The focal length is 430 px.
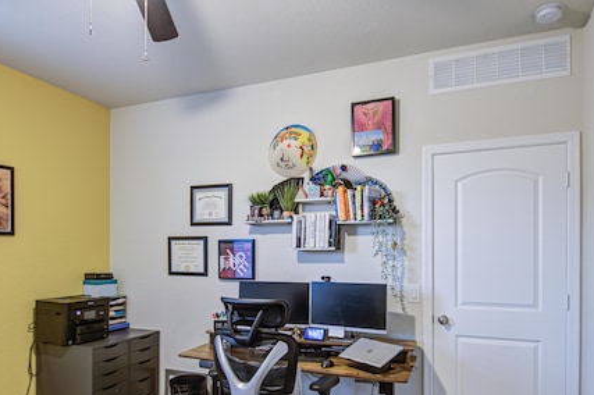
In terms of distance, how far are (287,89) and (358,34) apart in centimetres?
83

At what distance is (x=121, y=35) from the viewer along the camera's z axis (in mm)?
2725

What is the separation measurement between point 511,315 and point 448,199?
32.2 inches

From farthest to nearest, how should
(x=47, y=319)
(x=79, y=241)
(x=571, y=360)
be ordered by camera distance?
(x=79, y=241)
(x=47, y=319)
(x=571, y=360)

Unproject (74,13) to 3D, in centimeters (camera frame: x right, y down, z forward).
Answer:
(-127, -105, 246)

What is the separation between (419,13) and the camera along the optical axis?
2.55 m

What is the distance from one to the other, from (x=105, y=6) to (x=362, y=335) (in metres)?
2.58

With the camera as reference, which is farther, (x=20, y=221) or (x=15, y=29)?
(x=20, y=221)

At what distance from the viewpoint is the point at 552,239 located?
8.76 ft

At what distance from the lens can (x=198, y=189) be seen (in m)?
3.69

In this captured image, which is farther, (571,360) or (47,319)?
(47,319)

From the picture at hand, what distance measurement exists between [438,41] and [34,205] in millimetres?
3206

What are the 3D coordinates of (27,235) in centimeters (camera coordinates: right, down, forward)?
(-209, 30, 323)

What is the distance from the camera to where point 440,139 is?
298cm

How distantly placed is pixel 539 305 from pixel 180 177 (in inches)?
113

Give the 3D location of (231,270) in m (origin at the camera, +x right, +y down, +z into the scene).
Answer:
(-0.54, 0.60, 3.48)

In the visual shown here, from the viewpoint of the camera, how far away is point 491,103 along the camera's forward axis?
9.45 feet

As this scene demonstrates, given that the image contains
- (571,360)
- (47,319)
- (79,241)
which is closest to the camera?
(571,360)

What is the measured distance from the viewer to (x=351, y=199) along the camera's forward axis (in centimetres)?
299

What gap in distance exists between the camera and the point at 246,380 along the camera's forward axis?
7.04 ft

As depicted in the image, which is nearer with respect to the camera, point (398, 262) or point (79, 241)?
point (398, 262)

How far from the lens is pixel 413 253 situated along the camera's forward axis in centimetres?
297

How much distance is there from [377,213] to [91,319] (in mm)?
2305
